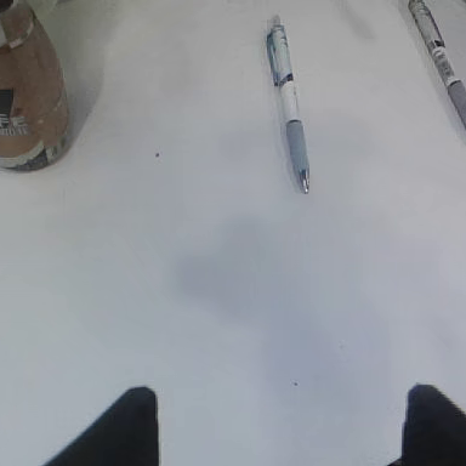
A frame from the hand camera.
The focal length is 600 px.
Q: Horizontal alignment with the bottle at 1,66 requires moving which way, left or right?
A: left
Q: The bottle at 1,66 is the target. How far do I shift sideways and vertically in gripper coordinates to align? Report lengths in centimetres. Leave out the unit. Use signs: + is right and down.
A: -13.5, -6.1
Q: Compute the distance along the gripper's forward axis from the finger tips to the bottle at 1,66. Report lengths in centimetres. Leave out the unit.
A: 20.8
